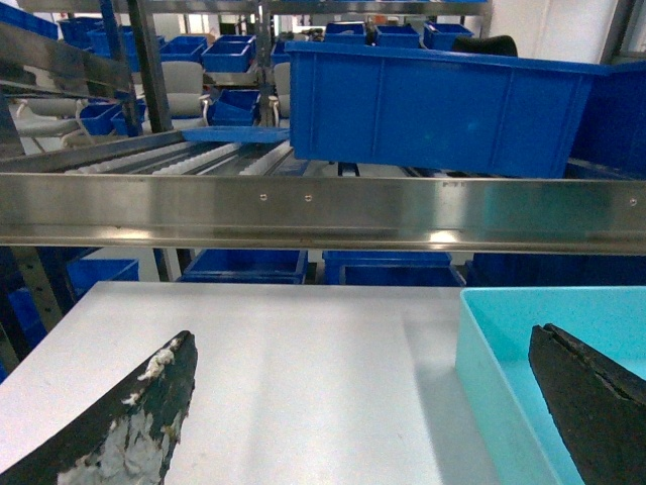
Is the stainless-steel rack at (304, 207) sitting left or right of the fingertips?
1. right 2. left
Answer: 2
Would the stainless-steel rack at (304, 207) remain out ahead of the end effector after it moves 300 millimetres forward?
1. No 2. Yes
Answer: 2
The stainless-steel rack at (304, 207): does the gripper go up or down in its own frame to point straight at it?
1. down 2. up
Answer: 1
